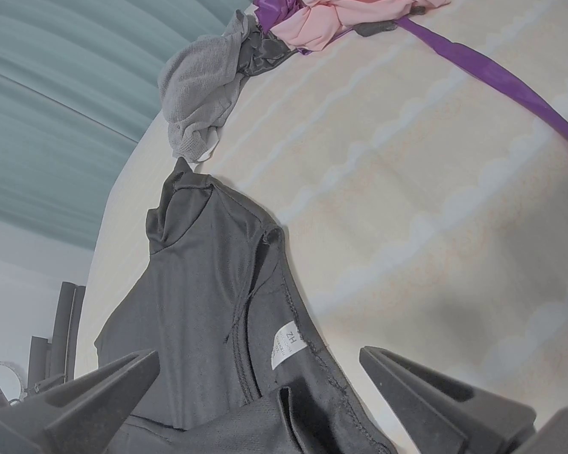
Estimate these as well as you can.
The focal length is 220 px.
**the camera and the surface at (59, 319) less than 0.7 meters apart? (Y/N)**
N

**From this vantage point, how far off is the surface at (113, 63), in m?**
0.906 meters

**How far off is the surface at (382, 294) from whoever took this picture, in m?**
0.120 meters

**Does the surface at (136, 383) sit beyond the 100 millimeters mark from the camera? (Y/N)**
N

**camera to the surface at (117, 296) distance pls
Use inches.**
16.3 inches

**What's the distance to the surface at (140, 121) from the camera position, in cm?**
124.8 centimeters

